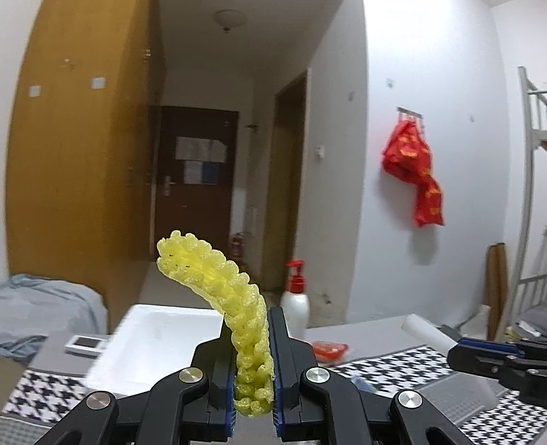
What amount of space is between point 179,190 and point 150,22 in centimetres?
235.1

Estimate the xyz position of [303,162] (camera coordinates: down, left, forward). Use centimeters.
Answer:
(-46.0, -23.1, 229.1)

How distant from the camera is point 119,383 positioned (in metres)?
0.180

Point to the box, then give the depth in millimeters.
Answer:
(157,344), 324 millimeters

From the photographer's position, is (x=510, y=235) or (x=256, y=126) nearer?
(x=510, y=235)

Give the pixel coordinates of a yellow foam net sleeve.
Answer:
(231, 309)

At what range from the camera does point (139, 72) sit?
1.702 meters

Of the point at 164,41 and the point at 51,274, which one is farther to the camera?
the point at 164,41

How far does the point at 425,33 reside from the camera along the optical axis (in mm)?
1556

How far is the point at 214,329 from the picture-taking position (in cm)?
33.5

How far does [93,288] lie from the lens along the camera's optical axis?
4.185ft

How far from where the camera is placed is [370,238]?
5.170 ft

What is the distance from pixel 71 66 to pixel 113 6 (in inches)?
15.49

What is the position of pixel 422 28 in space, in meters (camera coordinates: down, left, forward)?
(-1.317, -1.028, 1.547)

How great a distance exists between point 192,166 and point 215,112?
0.797 m

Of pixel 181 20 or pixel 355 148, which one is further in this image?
pixel 181 20

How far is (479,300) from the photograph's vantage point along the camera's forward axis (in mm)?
2019

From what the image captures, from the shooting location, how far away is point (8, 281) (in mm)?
1057

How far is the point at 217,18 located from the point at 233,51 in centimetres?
81.9
